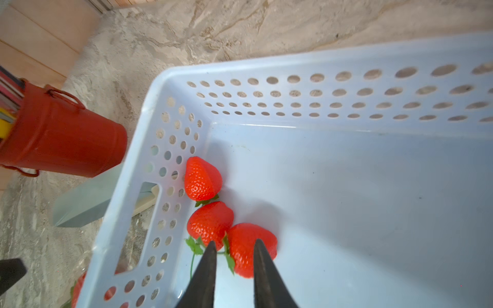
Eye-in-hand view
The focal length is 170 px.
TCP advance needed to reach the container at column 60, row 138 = 12.2 centimeters
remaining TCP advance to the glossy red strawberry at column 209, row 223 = 4.4 centimeters
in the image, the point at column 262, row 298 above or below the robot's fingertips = below
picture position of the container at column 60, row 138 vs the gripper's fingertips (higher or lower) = higher
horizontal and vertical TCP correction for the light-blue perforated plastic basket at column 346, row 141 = right 9.8 centimeters / up 2.6 centimeters
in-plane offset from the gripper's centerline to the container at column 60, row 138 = left 20.7 centimeters / up 1.1 centimeters
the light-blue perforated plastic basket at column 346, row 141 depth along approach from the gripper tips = 8.0 centimeters
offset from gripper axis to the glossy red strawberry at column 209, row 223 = left 2.4 centimeters / down 3.0 centimeters
